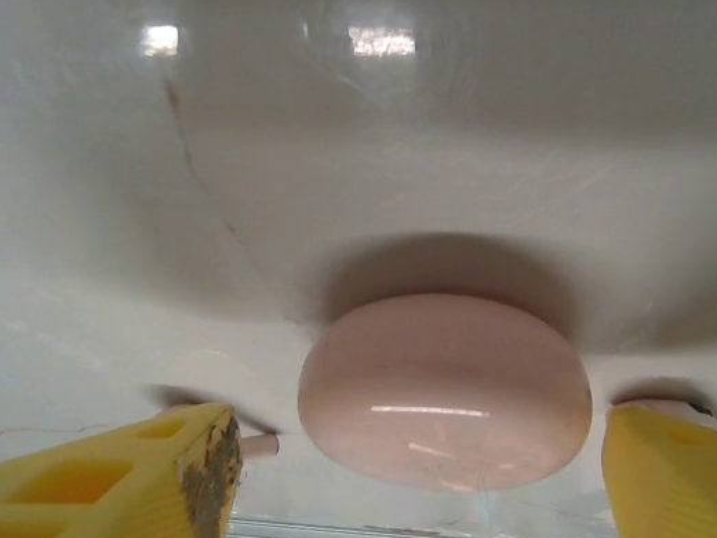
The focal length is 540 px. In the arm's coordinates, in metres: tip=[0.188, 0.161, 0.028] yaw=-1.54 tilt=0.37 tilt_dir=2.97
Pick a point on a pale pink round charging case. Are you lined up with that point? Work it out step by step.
Pale pink round charging case: pixel (455, 392)
Going straight down, the gripper lands at: (422, 431)
Error right in the picture ≈ 0.005 m
Error up in the picture ≈ 0.023 m
Picture right, in the arm's axes = (cos(yaw), sin(yaw)) = (cos(-1.54), sin(-1.54)) = (0.031, -1.000)
Picture up, in the arm's axes = (-sin(yaw), cos(yaw)) = (1.000, 0.031)
Move = error right × picture right + error up × picture up = 0.005 × (0.031, -1.000) + 0.023 × (1.000, 0.031) = (0.023, -0.004) m
Goal = tip + move = (0.188, 0.161) + (0.023, -0.004) = (0.211, 0.157) m
Distance to move = √(0.023² + (-0.004)²) = 0.023 m
Lined up (within 0.02 m)? 0.023 ≥ 0.02, so no
